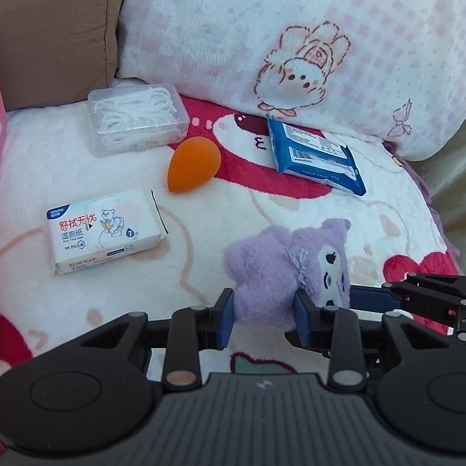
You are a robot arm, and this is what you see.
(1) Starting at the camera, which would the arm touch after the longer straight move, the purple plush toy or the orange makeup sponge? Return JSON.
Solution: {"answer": "the orange makeup sponge"}
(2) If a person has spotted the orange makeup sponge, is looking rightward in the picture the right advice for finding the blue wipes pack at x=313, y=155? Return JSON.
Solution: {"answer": "yes"}
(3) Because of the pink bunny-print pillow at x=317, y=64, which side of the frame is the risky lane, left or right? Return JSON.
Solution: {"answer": "right"}
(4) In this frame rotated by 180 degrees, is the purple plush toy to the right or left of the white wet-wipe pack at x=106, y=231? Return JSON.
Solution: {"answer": "left"}
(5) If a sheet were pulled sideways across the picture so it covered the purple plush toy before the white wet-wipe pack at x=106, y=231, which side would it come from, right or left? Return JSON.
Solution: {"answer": "right"}
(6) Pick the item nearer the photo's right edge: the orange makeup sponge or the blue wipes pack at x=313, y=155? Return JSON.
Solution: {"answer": "the blue wipes pack"}
